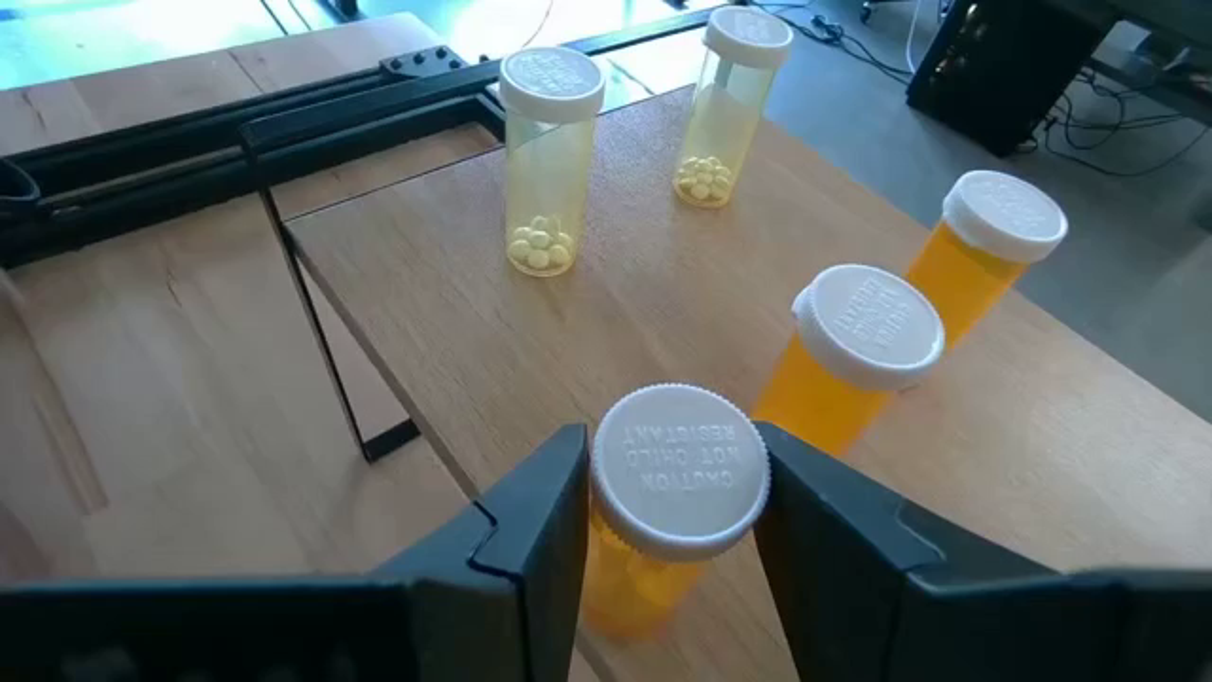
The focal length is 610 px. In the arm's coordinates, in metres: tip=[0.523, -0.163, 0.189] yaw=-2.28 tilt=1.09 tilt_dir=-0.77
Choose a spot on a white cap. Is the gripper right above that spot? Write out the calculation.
White cap: at (678, 465)
Where the gripper would land: (676, 445)
Error right in the image: about -0.004 m
Error up in the image: about -0.012 m
Image right, in the arm's axes = (cos(yaw), sin(yaw)) = (cos(-2.28), sin(-2.28)) = (-0.651, -0.759)
Image up, in the arm's axes = (-sin(yaw), cos(yaw)) = (0.759, -0.651)
Move = error right * image right + error up * image up = -0.004 * (-0.651, -0.759) + (-0.012) * (0.759, -0.651) = (-0.007, 0.011) m
Target = tip + move = (0.523, -0.163) + (-0.007, 0.011) = (0.516, -0.152) m
Length of the move = sqrt((-0.007)^2 + 0.011^2) = 0.013 m
Lined up (within 0.02 m)? 0.013 < 0.02, so yes
